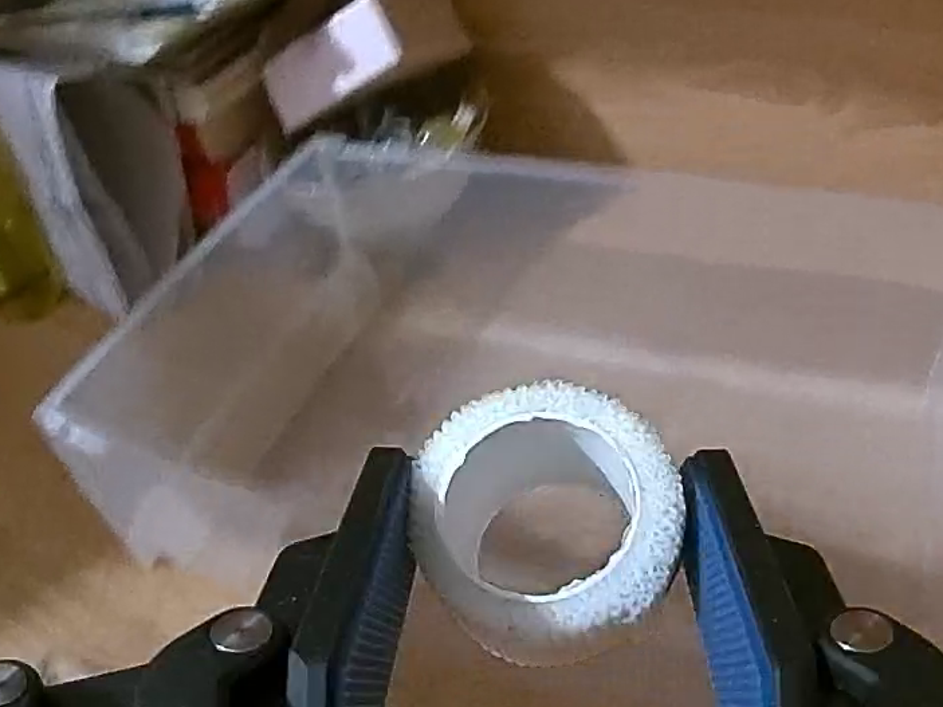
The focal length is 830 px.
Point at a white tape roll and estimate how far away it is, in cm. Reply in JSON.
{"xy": [530, 436], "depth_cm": 12.2}
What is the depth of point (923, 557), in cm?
22.5
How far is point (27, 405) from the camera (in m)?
0.33
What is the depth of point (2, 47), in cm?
34.8
